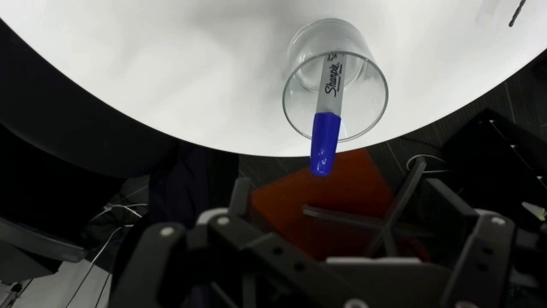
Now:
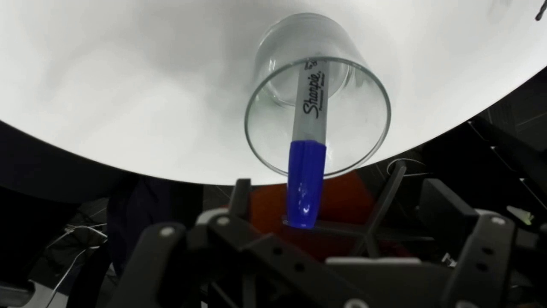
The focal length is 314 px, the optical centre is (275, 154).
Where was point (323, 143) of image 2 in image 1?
[338, 115]
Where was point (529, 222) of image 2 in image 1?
[543, 218]
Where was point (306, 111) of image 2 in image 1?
[327, 91]
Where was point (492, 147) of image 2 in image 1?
[512, 145]
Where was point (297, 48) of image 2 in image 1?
[322, 45]
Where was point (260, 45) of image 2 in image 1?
[293, 42]
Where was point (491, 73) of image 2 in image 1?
[481, 68]
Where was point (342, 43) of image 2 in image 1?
[358, 42]
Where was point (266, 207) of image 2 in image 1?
[287, 197]
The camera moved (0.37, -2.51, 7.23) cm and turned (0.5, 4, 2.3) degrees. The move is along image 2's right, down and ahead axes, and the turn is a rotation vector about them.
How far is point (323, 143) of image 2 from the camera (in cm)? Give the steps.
In image 1: (338, 115)
Lens distortion: small
Without the rotation = (338, 115) rotated by (-0.5, -4, -2.3) degrees = (314, 116)
Shift in y = 116 - 143 = -27 px
Pixels from centre = 116 - 154 = -38 px
Depth = (focal length * move down - pixels from centre * move ahead) / shift = (314 * (-2.51) - (-38) * 7.23) / (-27) = (-788.14 - (-274.74)) / (-27) = -513.4 / (-27) = 19.0 cm
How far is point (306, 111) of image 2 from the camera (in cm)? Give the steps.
In image 1: (327, 91)
Lens distortion: small
Without the rotation = (327, 91) rotated by (-0.5, -4, -2.3) degrees = (302, 93)
Shift in y = 93 - 111 = -18 px
Pixels from centre = 93 - 154 = -61 px
Depth = (focal length * move down - pixels from centre * move ahead) / shift = (314 * (-2.51) - (-61) * 7.23) / (-18) = (-788.14 - (-441.03)) / (-18) = -347.11 / (-18) = 19.3 cm
